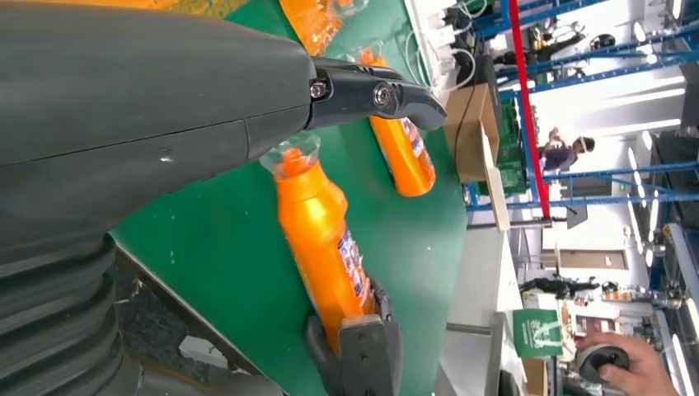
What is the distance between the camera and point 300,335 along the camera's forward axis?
435 millimetres

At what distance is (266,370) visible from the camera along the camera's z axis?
0.386 meters
